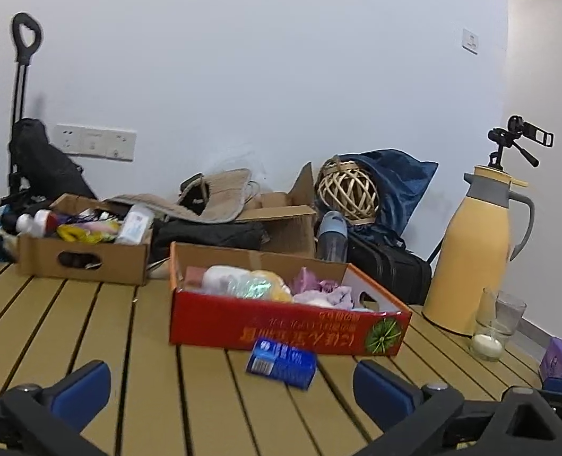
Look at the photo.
From where this photo was taken, how far away is the surface at column 501, row 117? Roughly is fine.
148 cm

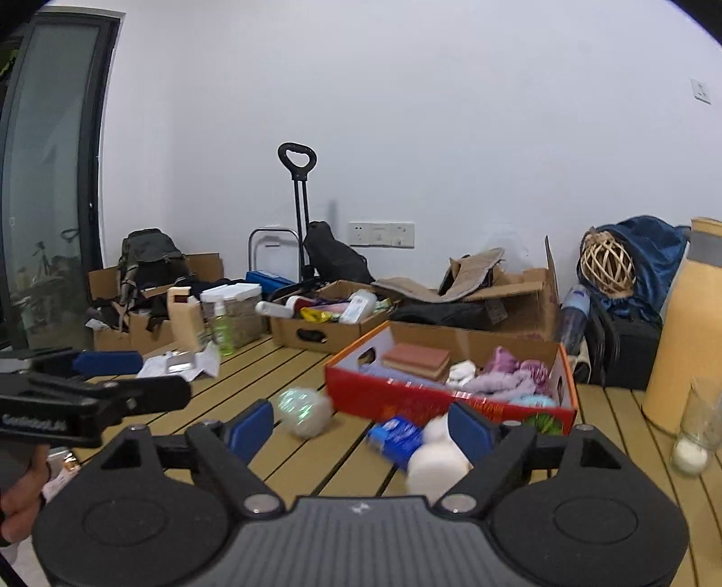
From where this photo was taken, how far away is the surface at column 298, row 375? Roughly is fine.
58 cm

